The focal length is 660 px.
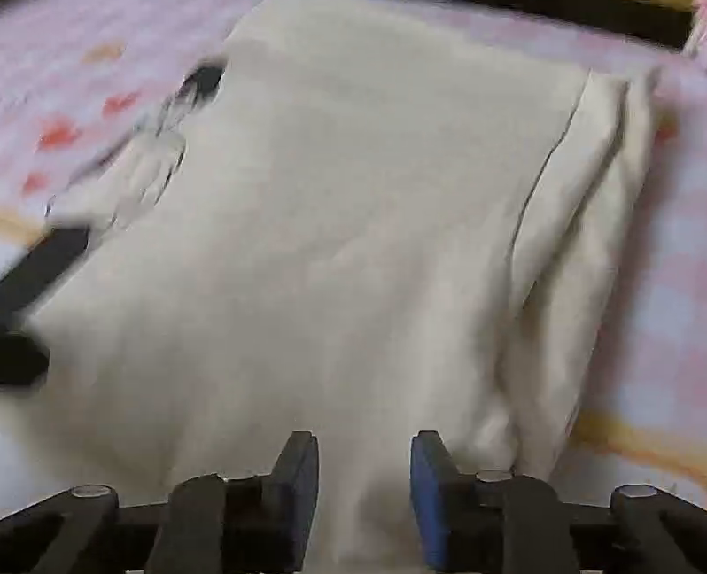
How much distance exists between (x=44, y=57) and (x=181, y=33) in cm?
13.0

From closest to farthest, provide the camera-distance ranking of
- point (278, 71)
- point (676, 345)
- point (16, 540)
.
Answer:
1. point (16, 540)
2. point (676, 345)
3. point (278, 71)

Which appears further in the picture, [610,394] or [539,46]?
[539,46]

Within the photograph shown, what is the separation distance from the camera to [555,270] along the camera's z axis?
0.241 meters

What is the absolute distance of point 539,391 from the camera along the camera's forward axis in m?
0.208

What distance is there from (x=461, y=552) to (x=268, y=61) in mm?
334

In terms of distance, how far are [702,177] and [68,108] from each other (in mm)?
402

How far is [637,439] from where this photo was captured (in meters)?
0.206

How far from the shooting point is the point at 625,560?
75mm

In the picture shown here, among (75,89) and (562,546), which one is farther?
(75,89)

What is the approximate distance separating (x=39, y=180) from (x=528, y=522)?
0.361 m

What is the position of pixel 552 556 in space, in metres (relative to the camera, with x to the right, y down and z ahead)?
(0.024, 0.032, 0.072)

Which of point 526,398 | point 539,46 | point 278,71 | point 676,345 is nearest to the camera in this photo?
point 526,398

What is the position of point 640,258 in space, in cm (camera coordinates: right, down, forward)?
(12.3, -1.2, 26.5)

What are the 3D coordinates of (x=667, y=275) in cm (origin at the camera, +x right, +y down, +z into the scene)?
(13.2, -0.5, 25.7)

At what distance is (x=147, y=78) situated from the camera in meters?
0.437

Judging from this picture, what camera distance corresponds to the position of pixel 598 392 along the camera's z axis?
8.71 inches

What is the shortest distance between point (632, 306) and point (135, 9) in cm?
50.9

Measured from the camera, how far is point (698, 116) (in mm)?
338

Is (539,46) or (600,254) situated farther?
(539,46)

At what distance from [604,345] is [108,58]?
422 millimetres

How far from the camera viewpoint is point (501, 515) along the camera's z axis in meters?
0.086

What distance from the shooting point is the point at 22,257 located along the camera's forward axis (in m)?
0.303
